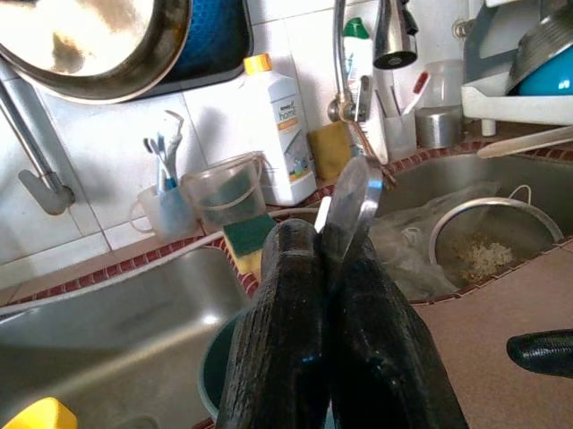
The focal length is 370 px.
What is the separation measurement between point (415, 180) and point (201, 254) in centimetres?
40.0

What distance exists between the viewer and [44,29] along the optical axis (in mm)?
426

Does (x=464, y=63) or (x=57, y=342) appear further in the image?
(x=464, y=63)

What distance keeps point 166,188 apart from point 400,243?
1.206ft

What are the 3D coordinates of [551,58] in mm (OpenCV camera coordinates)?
(404, -240, 552)

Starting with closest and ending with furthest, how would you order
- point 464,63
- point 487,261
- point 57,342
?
1. point 57,342
2. point 487,261
3. point 464,63

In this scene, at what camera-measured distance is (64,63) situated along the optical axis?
44.0cm

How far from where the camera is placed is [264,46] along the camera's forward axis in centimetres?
58.6

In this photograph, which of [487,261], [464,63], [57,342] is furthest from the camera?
[464,63]

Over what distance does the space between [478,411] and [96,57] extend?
1.715 feet

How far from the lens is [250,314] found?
64mm

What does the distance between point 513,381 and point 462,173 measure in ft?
1.624

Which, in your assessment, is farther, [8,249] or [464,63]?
[464,63]

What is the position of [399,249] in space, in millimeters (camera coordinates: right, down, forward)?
(171, 57, 558)

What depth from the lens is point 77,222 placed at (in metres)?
0.547

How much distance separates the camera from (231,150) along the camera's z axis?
0.607 meters

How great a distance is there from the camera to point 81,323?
0.502 metres

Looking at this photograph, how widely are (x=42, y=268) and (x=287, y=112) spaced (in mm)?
443

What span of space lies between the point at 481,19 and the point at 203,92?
1.687ft

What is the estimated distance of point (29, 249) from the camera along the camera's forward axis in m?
0.532

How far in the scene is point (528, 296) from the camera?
0.279m

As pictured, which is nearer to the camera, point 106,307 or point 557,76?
point 106,307

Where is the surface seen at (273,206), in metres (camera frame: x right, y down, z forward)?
(-0.026, -0.012, 0.579)
